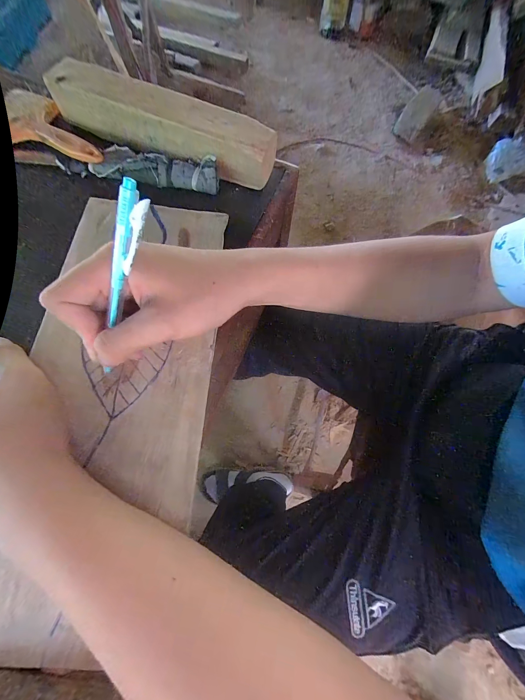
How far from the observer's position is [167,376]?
0.715 feet

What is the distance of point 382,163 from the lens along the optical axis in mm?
1375

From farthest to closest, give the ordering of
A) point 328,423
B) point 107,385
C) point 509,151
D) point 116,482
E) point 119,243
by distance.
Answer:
point 509,151, point 328,423, point 107,385, point 116,482, point 119,243

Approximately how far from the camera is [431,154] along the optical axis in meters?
1.38

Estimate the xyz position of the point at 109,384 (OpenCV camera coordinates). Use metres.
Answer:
(-0.118, 0.028, 0.210)

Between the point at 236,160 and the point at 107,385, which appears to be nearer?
the point at 107,385

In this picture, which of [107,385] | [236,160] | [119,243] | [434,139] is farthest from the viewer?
[434,139]

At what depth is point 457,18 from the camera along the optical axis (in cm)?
114.0

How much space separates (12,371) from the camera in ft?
0.62

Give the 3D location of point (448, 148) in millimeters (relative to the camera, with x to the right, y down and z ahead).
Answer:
(924, -1000, 1377)

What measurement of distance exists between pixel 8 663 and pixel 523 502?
1.251 feet

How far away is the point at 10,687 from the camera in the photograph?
5.71 inches

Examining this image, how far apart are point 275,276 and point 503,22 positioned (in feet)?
6.77

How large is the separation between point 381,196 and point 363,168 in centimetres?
22.7

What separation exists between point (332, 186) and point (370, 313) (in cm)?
126.6

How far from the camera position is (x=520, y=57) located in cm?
112.8

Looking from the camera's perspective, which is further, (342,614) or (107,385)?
(342,614)

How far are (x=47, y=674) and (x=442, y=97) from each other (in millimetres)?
2280

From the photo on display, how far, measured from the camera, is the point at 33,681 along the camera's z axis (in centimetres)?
14.8

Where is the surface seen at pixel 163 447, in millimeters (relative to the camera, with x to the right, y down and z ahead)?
(-72, 71, 199)

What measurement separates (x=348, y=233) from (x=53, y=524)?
1408 mm

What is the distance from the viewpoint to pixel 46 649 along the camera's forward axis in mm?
155

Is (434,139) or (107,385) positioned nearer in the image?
(107,385)
